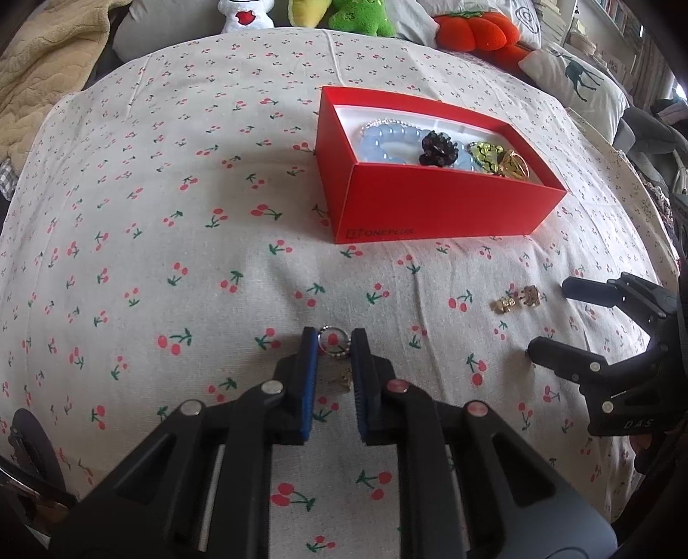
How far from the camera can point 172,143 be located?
185 mm

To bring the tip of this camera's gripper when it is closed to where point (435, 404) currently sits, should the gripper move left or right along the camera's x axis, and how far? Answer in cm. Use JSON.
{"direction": "right", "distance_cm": 3.1}

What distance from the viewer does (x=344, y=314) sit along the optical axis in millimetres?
127

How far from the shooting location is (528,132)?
0.308m

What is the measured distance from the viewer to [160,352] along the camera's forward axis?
10.4 cm

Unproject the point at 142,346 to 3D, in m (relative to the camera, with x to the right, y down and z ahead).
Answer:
(-0.095, 0.037, 0.104)

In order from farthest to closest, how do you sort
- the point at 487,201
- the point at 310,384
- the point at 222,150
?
the point at 222,150
the point at 487,201
the point at 310,384

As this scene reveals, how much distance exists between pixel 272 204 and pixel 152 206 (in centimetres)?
8.5

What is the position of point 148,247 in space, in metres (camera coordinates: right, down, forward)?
(-0.109, -0.014, 0.130)

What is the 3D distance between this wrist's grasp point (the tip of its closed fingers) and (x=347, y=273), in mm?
35

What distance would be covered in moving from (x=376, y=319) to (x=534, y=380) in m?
0.109

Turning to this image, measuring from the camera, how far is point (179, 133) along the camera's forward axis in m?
0.191

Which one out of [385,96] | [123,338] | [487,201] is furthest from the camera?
[385,96]

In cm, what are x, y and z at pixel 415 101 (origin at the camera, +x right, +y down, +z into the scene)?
(6.1, -12.6, 16.1)

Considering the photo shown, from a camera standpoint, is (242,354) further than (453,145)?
No

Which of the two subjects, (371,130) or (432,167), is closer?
(432,167)

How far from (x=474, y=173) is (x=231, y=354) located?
0.148m

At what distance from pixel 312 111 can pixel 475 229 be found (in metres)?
0.174

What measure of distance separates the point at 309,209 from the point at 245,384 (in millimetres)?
104

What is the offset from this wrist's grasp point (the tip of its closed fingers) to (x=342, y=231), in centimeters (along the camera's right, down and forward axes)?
(0.5, -5.6, 1.0)

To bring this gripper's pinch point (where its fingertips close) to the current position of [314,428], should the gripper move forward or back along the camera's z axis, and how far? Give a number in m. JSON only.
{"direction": "back", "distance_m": 0.031}

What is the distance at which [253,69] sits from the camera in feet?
0.850

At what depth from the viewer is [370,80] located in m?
0.278

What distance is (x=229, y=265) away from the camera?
129mm

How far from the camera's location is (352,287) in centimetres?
13.4

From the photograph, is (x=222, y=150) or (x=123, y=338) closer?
(x=123, y=338)

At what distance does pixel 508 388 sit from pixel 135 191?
27.9cm
